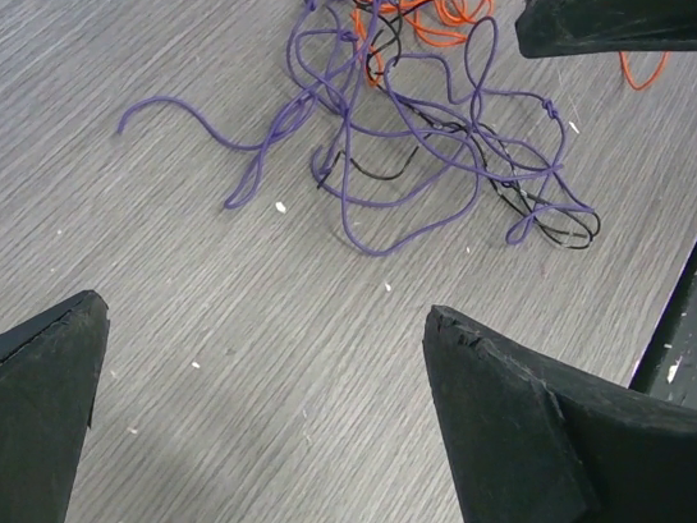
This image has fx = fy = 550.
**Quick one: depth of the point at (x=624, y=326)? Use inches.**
It's roughly 12.0 in from the lens.

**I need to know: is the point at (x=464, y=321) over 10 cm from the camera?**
yes

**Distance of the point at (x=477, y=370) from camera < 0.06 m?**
no

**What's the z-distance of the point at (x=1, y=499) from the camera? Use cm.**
That's 8.6 cm.

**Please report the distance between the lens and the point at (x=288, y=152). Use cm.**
Looks like 26.1 cm.

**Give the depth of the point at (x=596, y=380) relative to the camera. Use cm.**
Its depth is about 9.7 cm.

